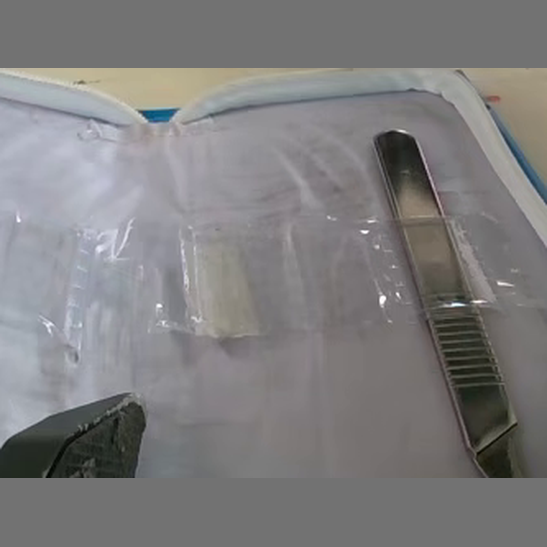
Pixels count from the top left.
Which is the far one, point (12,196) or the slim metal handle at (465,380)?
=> point (12,196)
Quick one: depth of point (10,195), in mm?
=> 152
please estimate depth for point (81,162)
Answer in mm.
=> 164
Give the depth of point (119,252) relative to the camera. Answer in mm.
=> 136
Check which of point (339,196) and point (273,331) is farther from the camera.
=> point (339,196)
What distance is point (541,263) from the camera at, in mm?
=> 125
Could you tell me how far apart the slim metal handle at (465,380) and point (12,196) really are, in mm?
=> 108
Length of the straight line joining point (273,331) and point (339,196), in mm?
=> 44
